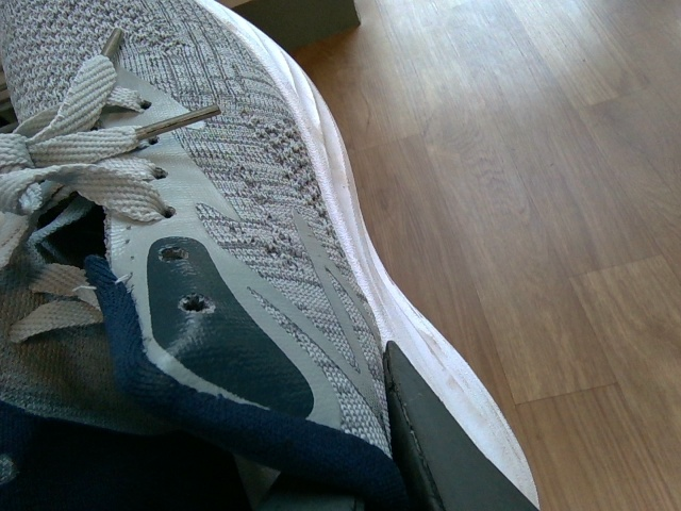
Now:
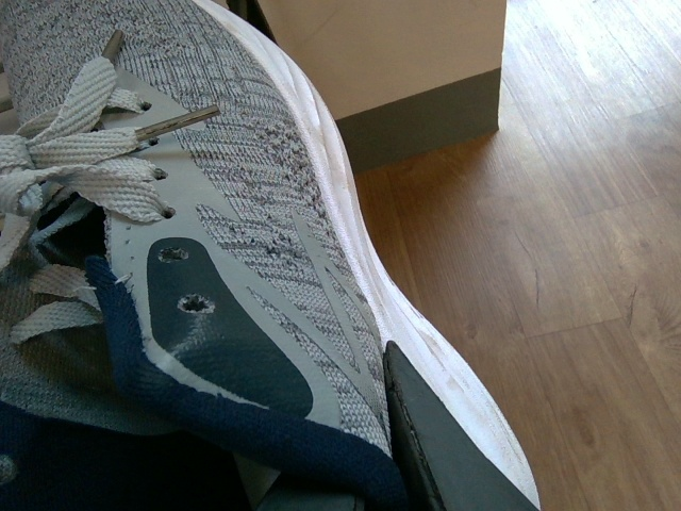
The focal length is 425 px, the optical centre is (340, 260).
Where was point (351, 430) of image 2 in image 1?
on the gripper
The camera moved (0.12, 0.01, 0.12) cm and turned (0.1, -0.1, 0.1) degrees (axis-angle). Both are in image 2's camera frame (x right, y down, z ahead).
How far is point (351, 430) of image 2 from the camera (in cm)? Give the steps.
In image 1: it moves with the camera, so can't triangulate
Depth by eye ≈ 6.7 cm
